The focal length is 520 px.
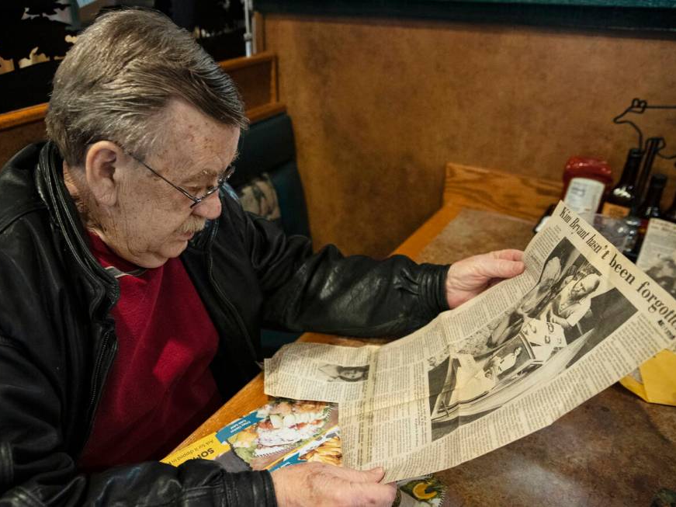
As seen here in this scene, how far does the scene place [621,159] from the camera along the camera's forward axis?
5.25 feet

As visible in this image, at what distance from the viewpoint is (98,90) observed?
2.35ft

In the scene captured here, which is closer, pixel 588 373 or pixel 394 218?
pixel 588 373

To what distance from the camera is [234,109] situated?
0.81m

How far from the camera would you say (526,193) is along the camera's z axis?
1.77 metres

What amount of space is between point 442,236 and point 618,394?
2.39 feet

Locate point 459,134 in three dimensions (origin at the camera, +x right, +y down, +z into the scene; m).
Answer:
(0.43, -0.42, 1.85)

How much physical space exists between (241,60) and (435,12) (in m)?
0.71

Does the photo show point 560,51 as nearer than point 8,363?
No

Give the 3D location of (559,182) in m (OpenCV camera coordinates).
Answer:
(0.73, -0.24, 1.72)

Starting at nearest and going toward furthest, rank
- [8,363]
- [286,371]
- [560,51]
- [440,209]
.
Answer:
[8,363] < [286,371] < [560,51] < [440,209]

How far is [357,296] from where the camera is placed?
45.4 inches

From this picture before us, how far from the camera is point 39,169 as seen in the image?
82 centimetres

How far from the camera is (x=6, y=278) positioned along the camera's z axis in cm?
73

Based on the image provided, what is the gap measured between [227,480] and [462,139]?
1.47 m

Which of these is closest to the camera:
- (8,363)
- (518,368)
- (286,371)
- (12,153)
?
(8,363)

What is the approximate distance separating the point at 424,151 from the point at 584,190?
2.11ft

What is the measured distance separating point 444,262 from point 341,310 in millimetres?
404

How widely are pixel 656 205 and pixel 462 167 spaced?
0.63 metres

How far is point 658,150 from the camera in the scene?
4.94 feet

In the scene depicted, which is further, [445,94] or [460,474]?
[445,94]

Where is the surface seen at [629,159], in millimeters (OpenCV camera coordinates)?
(808, -261, 1440)

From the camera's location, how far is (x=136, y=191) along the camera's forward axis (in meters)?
0.80
